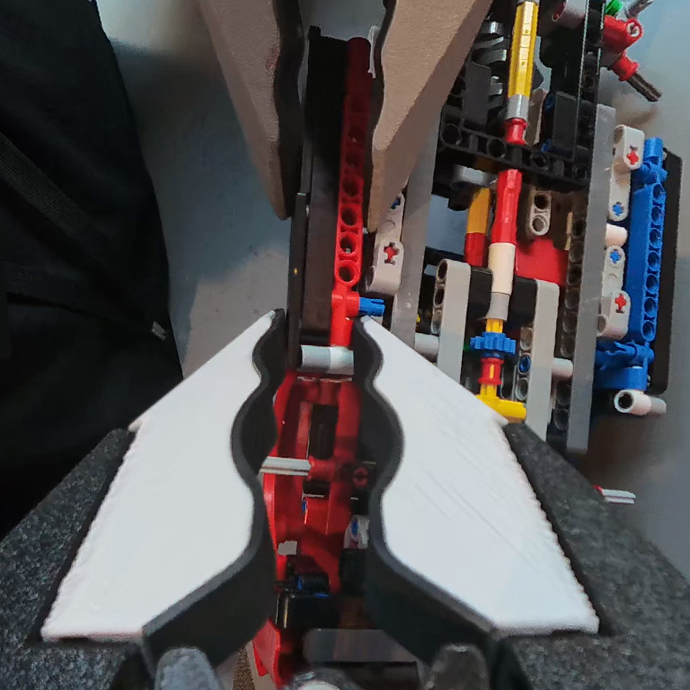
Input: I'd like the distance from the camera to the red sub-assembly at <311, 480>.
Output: 153mm
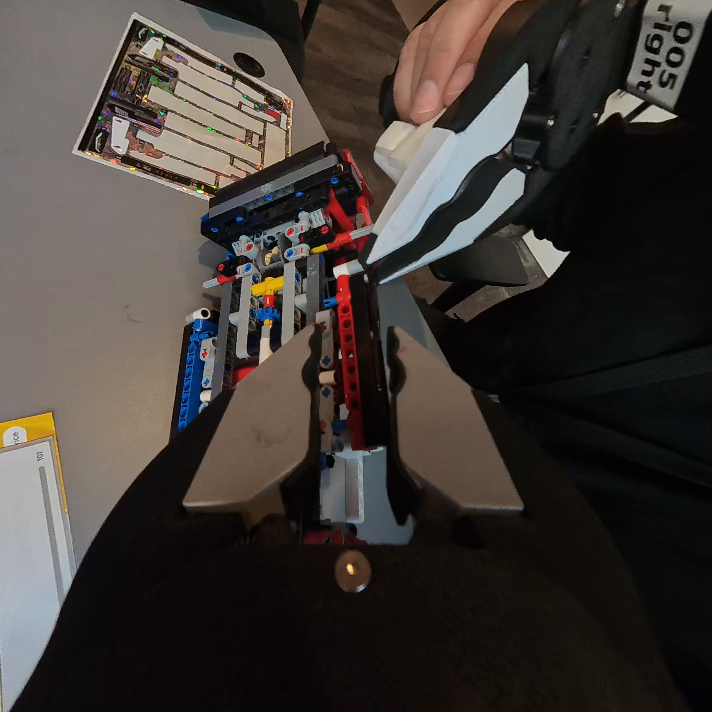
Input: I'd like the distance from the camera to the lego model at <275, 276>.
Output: 194mm
